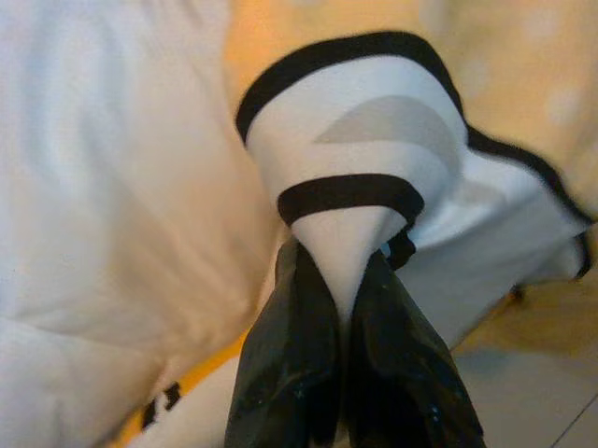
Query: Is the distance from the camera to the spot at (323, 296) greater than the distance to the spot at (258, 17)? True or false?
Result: false
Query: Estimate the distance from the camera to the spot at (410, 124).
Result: approximately 74 millimeters
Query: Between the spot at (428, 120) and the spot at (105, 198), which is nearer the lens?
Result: the spot at (428, 120)
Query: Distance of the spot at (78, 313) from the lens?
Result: approximately 134 millimeters
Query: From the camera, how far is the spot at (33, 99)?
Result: approximately 140 millimeters
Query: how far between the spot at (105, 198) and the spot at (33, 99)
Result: approximately 48 millimeters
